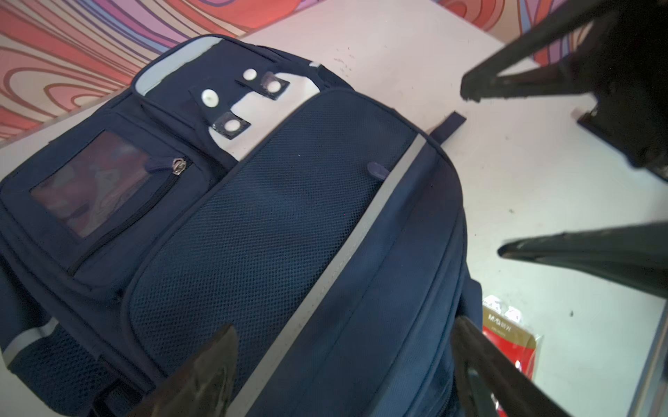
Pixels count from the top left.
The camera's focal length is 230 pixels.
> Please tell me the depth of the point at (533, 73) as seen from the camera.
0.139m
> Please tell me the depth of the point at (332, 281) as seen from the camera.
0.152m
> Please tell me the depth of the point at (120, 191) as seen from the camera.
0.196m
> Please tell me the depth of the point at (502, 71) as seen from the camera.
0.133m
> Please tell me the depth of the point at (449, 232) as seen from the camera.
0.177m
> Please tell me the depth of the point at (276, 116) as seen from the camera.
0.225m
